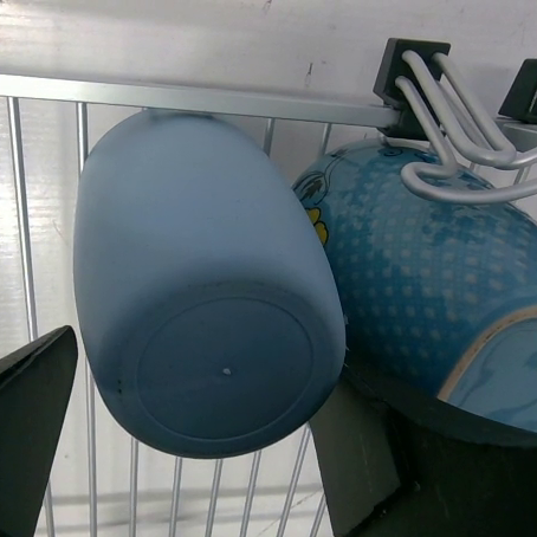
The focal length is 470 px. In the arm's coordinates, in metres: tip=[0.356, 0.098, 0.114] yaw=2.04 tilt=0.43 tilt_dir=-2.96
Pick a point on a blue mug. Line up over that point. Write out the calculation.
Blue mug: pixel (457, 290)
Going straight down, the gripper lands at: (185, 338)
Gap right in the image ≈ 0.063 m
Gap up in the image ≈ 0.031 m
Image right, in the arm's axes = (cos(yaw), sin(yaw)) = (cos(2.04), sin(2.04)) = (-0.452, 0.892)
Image up, in the arm's axes = (-sin(yaw), cos(yaw)) = (-0.892, -0.452)
Move = gap right × image right + gap up × image up = 0.063 × (-0.452, 0.892) + 0.031 × (-0.892, -0.452) = (-0.056, 0.042) m
New position = tip + move = (0.356, 0.098) + (-0.056, 0.042) = (0.300, 0.140) m
Length of the move = √((-0.056)² + 0.042²) = 0.070 m
Lined up to begin with (within 0.02 m)? 0.070 ≥ 0.02, so no
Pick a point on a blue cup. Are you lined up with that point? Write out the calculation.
Blue cup: pixel (212, 328)
Going straight down, the gripper lands at: (185, 338)
Gap right in the image ≈ 0.002 m
Gap up in the image ≈ 0.034 m
Image right, in the arm's axes = (cos(yaw), sin(yaw)) = (cos(2.04), sin(2.04)) = (-0.452, 0.892)
Image up, in the arm's axes = (-sin(yaw), cos(yaw)) = (-0.892, -0.452)
Move = gap right × image right + gap up × image up = 0.002 × (-0.452, 0.892) + 0.034 × (-0.892, -0.452) = (-0.031, -0.014) m
New position = tip + move = (0.356, 0.098) + (-0.031, -0.014) = (0.325, 0.084) m
Length of the move = √((-0.031)² + (-0.014)²) = 0.034 m
Lined up (within 0.02 m)? 0.034 ≥ 0.02, so no
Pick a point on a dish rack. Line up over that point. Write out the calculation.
Dish rack: pixel (325, 117)
Going straight down, the gripper lands at: (185, 338)
Gap right in the image ≈ 0.052 m
Gap up in the image ≈ 0.062 m
Image right, in the arm's axes = (cos(yaw), sin(yaw)) = (cos(2.04), sin(2.04)) = (-0.452, 0.892)
Image up, in the arm's axes = (-sin(yaw), cos(yaw)) = (-0.892, -0.452)
Move = gap right × image right + gap up × image up = 0.052 × (-0.452, 0.892) + 0.062 × (-0.892, -0.452) = (-0.079, 0.018) m
New position = tip + move = (0.356, 0.098) + (-0.079, 0.018) = (0.277, 0.116) m
Length of the move = √((-0.079)² + 0.018²) = 0.081 m
Lined up to begin with (within 0.02 m)? 0.081 ≥ 0.02, so no
